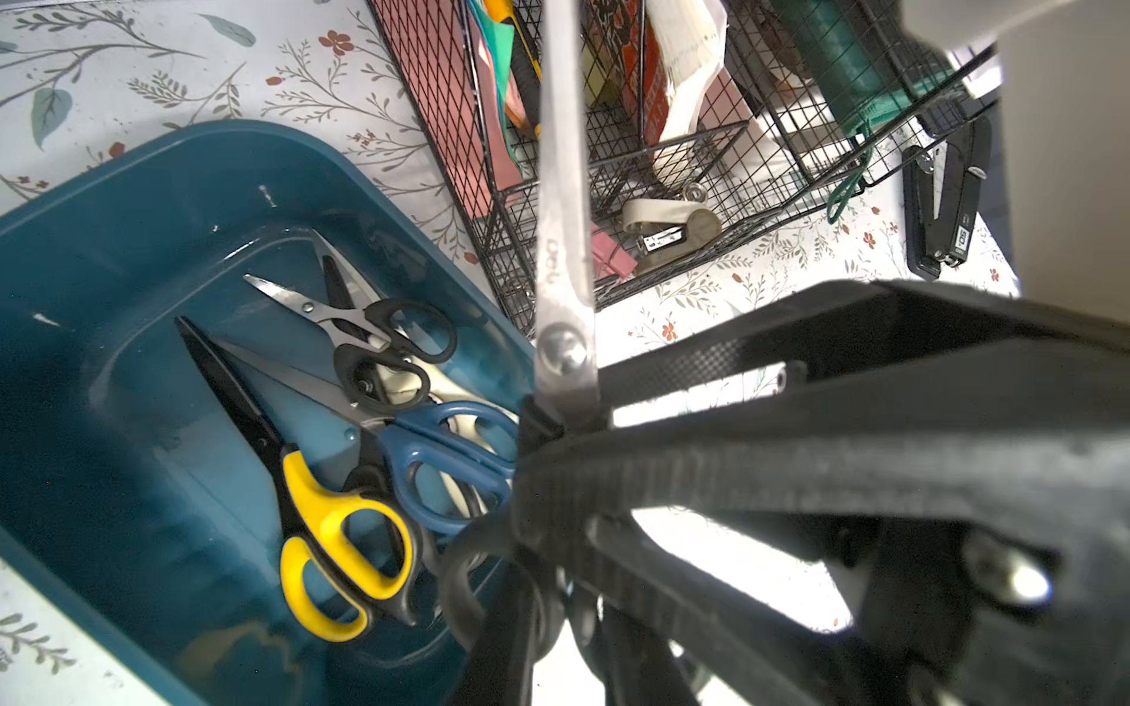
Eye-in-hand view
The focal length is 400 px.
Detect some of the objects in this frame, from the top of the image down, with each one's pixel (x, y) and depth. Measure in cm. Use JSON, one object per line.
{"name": "teal plastic bin", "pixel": [129, 498], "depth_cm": 16.7}
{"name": "yellow-handled scissors", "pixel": [312, 516], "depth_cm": 18.3}

